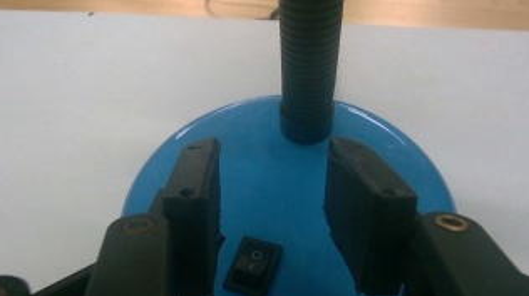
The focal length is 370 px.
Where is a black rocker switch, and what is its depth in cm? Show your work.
Pixel: (251, 273)
Edge pixels: (244, 293), (261, 242)
Size in pixels = √((261 − 244)² + (293 − 242)²) = 54 px
True size ≈ 1.9 cm
Distance = focal length × true size / size in pixels = 370 × 1.9 / 54 = 13.0 cm
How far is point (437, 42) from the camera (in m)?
0.252
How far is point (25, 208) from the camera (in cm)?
19.0
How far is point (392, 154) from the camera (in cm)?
15.9
